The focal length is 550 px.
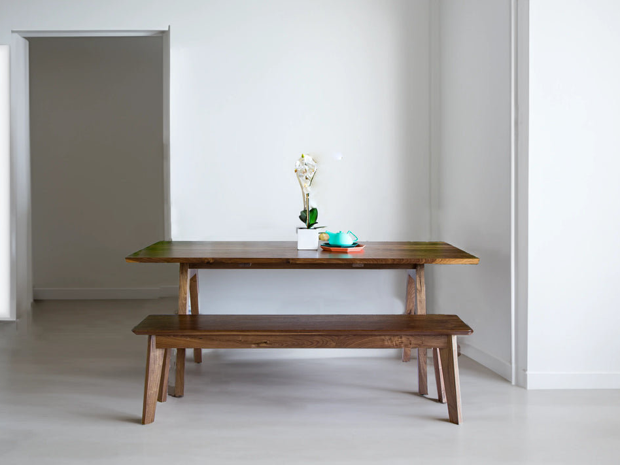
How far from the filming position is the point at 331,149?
13.3 feet

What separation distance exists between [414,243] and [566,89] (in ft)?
4.08

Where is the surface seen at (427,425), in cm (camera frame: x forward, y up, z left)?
(259, -91, -55)

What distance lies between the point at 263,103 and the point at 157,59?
9.17 ft

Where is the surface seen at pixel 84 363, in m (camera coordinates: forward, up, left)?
(3.63, -0.86, 1.48)

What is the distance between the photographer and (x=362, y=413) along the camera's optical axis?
2763mm

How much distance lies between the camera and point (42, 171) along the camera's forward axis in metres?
6.24

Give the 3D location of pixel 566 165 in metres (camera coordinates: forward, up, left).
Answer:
(3.08, 0.37, -1.43)

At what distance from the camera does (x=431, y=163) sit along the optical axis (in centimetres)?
408

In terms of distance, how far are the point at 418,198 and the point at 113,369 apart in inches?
94.6

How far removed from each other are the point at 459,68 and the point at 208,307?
2.43 metres

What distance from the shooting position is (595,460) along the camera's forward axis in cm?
222

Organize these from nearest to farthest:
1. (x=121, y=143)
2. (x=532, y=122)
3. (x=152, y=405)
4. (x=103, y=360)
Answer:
(x=152, y=405) < (x=532, y=122) < (x=103, y=360) < (x=121, y=143)

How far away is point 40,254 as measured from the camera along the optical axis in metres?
6.24

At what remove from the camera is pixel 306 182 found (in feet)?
10.5

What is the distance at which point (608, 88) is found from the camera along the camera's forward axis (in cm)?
307

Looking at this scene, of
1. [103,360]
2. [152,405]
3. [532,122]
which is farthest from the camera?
[103,360]

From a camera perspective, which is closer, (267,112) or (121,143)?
(267,112)

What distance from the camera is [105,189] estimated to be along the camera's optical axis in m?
6.27

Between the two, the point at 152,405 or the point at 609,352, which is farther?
the point at 609,352

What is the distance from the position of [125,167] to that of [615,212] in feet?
16.4

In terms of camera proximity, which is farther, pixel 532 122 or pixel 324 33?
pixel 324 33

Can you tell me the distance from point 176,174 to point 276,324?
5.93 feet
